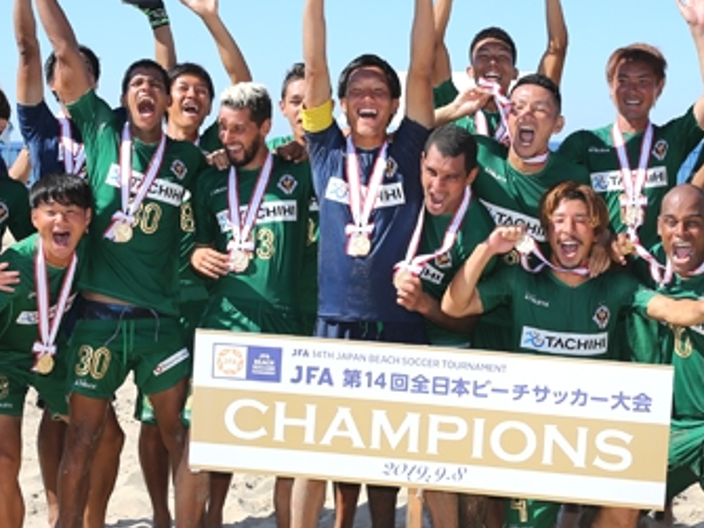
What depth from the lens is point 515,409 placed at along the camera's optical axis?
206 inches

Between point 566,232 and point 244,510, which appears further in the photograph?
point 244,510

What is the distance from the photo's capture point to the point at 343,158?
554cm

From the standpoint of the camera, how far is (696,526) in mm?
6517

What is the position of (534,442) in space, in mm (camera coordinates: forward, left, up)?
(5220, -790, -770)

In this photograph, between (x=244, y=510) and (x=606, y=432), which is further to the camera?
(x=244, y=510)

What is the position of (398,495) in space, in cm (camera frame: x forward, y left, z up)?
(703, -27, -134)

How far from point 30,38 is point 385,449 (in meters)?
2.83

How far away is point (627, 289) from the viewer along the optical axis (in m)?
5.35

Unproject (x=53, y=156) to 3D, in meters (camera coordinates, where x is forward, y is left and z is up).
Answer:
(6.17, 1.53, 0.55)

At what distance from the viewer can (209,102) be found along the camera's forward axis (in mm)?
6114

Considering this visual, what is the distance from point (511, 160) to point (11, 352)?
254 cm

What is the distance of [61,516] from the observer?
18.8ft

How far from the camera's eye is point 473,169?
214 inches

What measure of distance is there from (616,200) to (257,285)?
180cm

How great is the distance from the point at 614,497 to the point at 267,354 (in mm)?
1626

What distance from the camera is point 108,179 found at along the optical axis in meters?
5.78

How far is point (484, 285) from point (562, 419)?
0.68 meters

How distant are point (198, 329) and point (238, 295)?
32cm

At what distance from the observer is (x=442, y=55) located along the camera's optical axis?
6.48 metres
